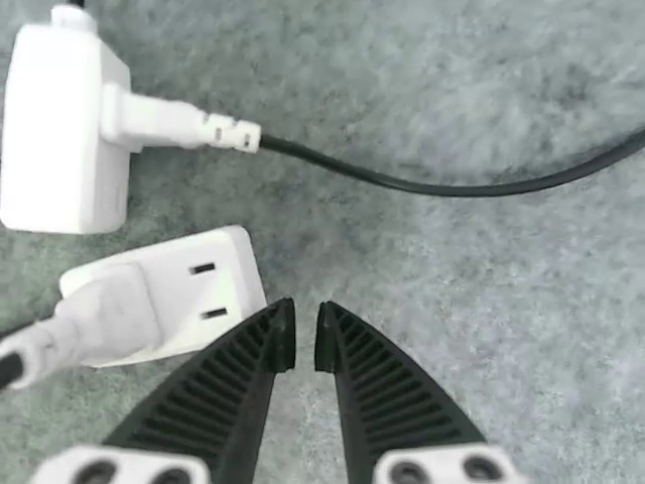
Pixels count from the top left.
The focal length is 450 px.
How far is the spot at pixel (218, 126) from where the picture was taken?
approx. 11.9 cm
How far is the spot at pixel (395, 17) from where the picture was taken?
approx. 13.6 cm
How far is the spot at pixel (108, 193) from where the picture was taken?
approx. 11.8 cm
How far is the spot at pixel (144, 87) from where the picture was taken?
approx. 13.4 cm
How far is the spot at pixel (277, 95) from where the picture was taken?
approx. 13.6 cm
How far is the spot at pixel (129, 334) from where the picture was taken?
approx. 10.8 cm
